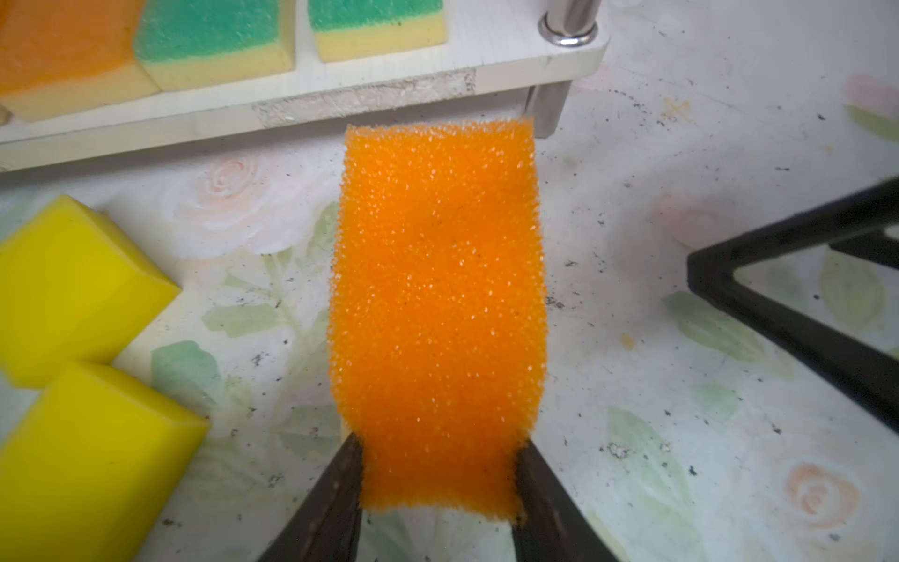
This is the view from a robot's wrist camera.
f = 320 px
Width of the orange sponge greater than 5 inches?
Answer:
nope
How far away from the viewer does the orange sponge sit (inches)? Just the number.
Answer:
3.9
